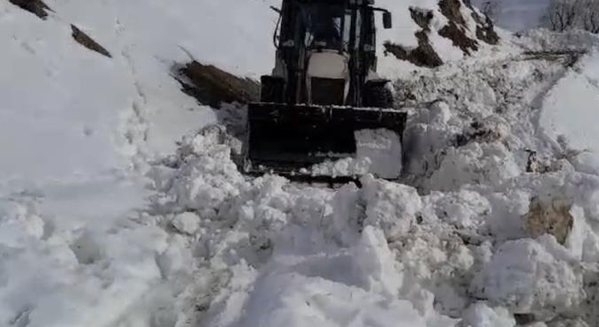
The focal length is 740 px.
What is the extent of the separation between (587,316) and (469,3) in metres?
31.8

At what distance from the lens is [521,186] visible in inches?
265

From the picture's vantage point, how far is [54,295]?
487cm

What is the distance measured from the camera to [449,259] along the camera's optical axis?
5.32m

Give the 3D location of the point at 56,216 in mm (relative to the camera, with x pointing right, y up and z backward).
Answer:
(-1950, -426, -6092)

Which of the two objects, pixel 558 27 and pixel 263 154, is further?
pixel 558 27

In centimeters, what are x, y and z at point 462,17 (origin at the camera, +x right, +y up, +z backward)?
(720, 646, -3260)

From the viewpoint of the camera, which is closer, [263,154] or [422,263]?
[422,263]

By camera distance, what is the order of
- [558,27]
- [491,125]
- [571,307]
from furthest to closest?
1. [558,27]
2. [491,125]
3. [571,307]

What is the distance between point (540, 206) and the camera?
552cm

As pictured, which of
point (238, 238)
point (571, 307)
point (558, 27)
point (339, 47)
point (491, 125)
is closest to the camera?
point (571, 307)

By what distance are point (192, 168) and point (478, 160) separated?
10.7 ft

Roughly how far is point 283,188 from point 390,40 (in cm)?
2011

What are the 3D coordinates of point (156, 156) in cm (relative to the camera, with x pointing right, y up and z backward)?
(-163, 7, -859)

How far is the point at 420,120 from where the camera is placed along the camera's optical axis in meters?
11.0

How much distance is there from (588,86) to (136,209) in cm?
1619

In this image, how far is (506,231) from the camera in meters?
5.73

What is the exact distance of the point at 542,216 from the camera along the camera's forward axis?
17.8ft

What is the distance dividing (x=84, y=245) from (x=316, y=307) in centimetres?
206

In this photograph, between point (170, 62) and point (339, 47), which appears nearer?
point (339, 47)

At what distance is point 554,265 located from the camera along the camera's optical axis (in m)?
4.79

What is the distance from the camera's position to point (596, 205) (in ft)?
18.4

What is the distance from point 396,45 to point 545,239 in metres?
21.4
